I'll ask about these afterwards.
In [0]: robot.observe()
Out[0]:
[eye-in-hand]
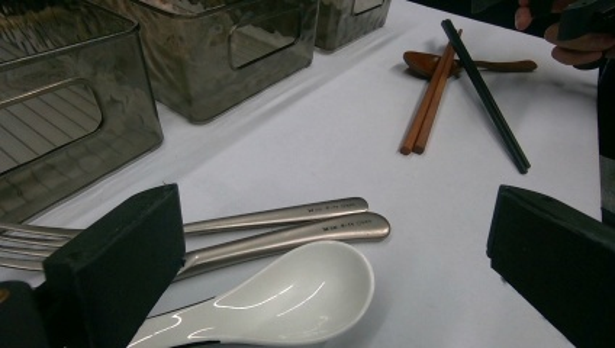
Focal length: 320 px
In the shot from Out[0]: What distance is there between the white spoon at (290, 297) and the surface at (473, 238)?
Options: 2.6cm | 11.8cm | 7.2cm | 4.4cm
11.8cm
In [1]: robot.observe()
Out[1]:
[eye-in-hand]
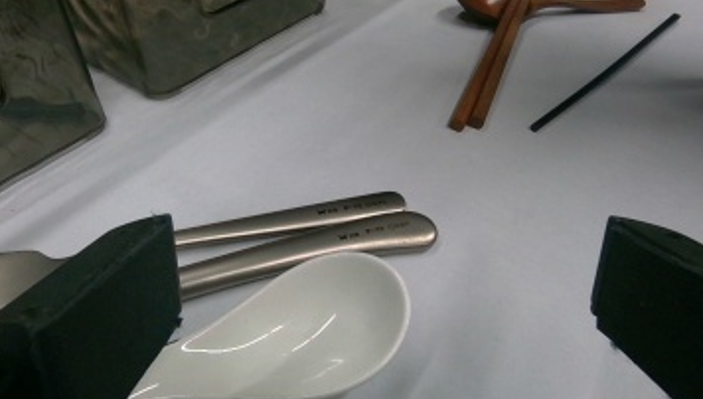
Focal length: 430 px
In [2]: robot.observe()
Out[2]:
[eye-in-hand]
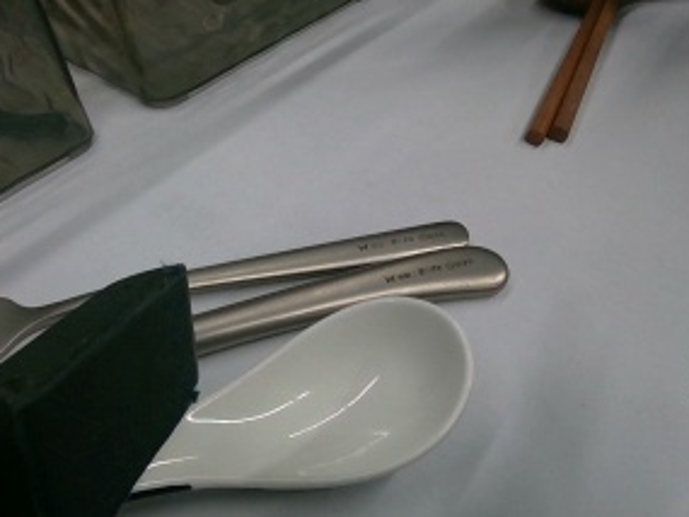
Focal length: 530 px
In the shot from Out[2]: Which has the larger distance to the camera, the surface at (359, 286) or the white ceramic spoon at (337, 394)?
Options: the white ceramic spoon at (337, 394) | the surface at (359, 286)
the surface at (359, 286)
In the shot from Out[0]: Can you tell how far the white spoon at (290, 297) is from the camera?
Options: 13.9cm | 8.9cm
13.9cm
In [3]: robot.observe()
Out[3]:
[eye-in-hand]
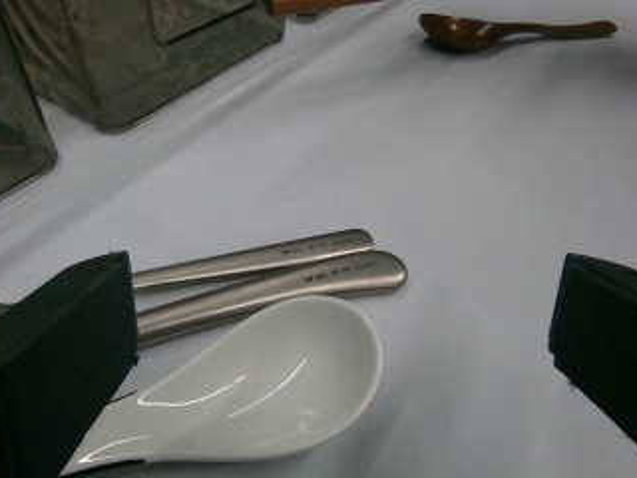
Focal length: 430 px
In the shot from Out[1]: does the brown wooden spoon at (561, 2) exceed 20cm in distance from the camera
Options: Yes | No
Yes
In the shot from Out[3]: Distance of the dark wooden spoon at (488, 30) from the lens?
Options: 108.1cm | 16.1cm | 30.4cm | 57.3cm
30.4cm
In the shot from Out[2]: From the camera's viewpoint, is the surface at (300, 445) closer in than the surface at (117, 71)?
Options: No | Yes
Yes
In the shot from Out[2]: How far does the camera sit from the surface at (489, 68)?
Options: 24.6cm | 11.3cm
24.6cm
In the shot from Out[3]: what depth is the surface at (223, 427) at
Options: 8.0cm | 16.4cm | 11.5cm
11.5cm
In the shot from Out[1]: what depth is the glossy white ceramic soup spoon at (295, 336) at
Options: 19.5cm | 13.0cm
13.0cm
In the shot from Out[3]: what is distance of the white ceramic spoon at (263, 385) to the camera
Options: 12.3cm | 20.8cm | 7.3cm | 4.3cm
12.3cm
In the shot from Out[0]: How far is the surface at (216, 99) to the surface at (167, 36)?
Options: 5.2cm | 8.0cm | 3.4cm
5.2cm
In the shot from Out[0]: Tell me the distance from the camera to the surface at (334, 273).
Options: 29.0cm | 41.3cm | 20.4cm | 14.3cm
14.3cm
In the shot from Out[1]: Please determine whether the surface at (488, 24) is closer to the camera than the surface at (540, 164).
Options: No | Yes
No
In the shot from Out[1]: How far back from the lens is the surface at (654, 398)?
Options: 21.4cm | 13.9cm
13.9cm
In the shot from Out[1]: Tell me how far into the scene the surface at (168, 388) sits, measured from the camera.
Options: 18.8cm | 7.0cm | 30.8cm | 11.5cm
11.5cm
